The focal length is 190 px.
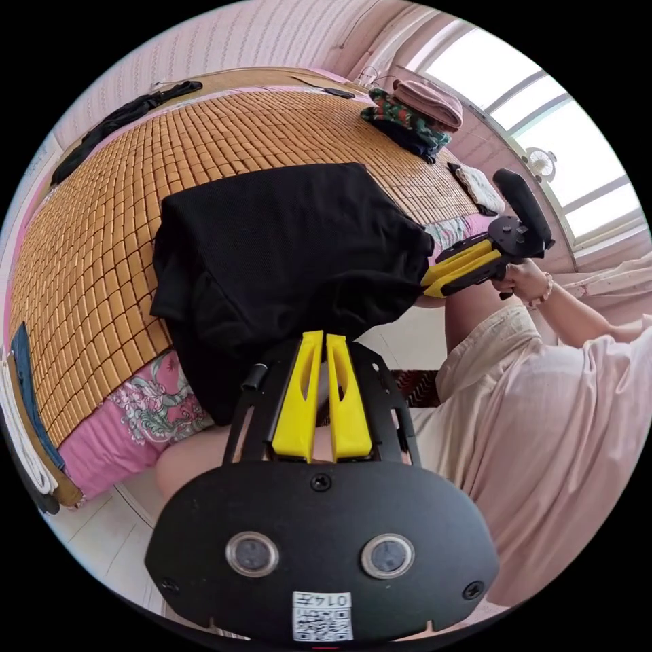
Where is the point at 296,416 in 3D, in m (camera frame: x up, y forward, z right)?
(-0.034, 0.071, -0.013)

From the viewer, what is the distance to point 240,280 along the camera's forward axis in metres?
0.202

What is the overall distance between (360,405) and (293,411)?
2.8cm

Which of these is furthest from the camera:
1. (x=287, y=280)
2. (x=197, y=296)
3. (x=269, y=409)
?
(x=287, y=280)

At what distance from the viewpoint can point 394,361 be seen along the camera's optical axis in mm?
909

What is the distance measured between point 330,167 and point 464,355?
419 millimetres

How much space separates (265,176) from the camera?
21.7 centimetres

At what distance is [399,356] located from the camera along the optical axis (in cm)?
92.5

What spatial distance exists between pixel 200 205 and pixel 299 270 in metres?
0.160

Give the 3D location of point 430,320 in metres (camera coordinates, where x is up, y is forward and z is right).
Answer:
(0.068, 1.060, 0.620)

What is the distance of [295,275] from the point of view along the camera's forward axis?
0.772 feet

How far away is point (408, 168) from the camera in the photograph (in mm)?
424

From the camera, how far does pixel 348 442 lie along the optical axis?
0.205 ft

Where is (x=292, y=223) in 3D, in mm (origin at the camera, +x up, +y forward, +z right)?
(148, 233, -49)

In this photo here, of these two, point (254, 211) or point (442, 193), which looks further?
point (442, 193)

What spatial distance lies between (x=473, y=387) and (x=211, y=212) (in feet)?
1.382

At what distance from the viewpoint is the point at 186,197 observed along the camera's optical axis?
16.7cm

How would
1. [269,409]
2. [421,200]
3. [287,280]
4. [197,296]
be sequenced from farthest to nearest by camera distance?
[421,200] > [287,280] > [197,296] > [269,409]

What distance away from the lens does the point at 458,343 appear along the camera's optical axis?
34.5 centimetres

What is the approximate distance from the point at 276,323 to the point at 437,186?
2.238 ft

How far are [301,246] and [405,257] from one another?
0.180m

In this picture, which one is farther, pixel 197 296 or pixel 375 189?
pixel 375 189

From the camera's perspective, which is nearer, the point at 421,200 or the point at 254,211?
the point at 254,211
